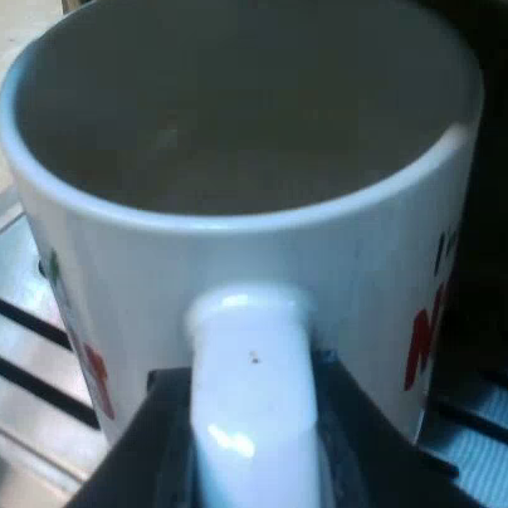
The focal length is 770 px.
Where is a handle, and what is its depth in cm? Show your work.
Pixel: (253, 394)
Edge pixels: (192, 412), (316, 406)
Size in pixels = √((316 - 192)² + (412 - 406)²) = 124 px
Actual size ≈ 1.5 cm
Depth = focal length · actual size / size in pixels = 770 · 1.5 / 124 = 9.3 cm
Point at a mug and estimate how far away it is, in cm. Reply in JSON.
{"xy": [239, 151], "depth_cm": 18.5}
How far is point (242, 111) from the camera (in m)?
0.179
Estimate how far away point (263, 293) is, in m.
0.112
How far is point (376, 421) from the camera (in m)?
0.088
